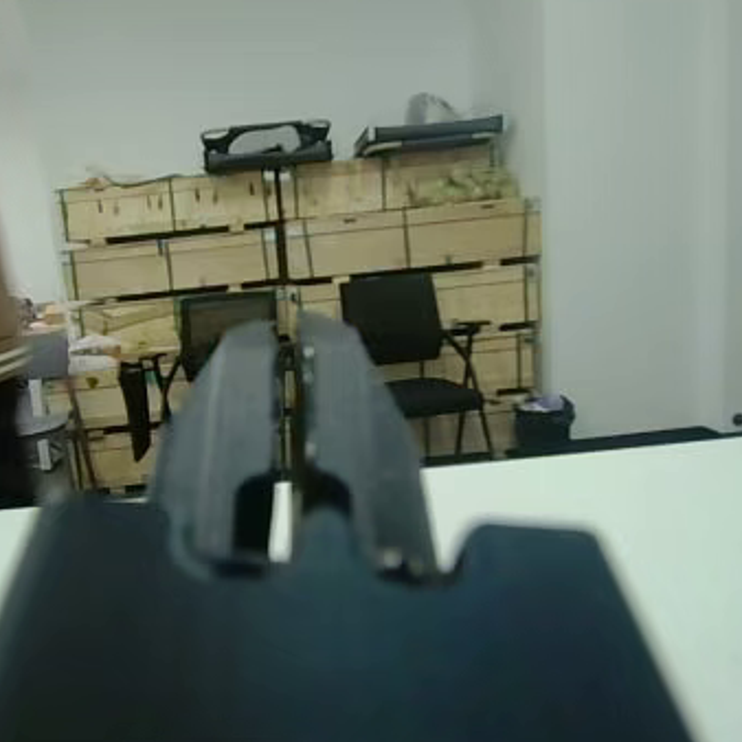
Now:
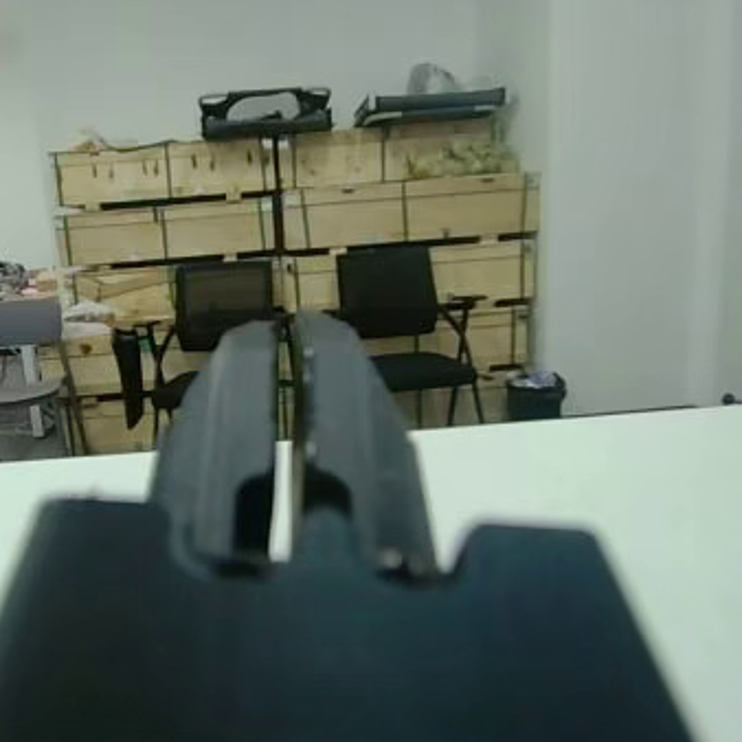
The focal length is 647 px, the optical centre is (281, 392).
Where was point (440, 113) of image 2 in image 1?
[438, 141]
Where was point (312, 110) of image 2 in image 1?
[313, 142]
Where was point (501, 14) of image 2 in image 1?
[496, 44]
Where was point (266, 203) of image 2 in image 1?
[269, 233]
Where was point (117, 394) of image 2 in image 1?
[124, 426]
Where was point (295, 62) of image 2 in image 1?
[294, 97]
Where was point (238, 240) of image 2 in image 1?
[242, 270]
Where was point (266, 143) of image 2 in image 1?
[268, 175]
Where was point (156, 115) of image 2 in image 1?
[162, 148]
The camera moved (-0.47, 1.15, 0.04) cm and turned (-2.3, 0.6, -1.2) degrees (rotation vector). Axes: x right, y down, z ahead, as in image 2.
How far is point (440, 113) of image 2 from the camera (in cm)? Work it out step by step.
Match in image 1: (438, 141)
Lens distortion: small
Without the rotation = (438, 141) rotated by (2.3, -0.6, 1.2) degrees = (439, 115)
Disparity in y = 115 - 113 = 2 px, too small to triangulate
Estimated depth: about 261.2 cm
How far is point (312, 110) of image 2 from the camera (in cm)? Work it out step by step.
Match in image 1: (313, 142)
Lens distortion: small
Without the rotation = (313, 142) rotated by (2.3, -0.6, 1.2) degrees = (312, 112)
Disparity in y = 112 - 110 = 2 px, too small to triangulate
Estimated depth: about 262.9 cm
